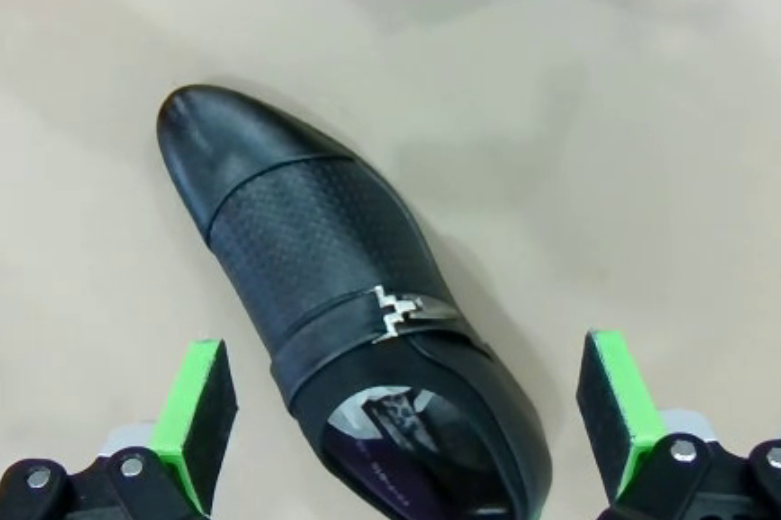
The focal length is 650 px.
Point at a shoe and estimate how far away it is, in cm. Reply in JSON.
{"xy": [407, 407], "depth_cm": 30.8}
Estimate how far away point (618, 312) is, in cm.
32.0
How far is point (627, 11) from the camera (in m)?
0.306
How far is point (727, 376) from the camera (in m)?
0.313
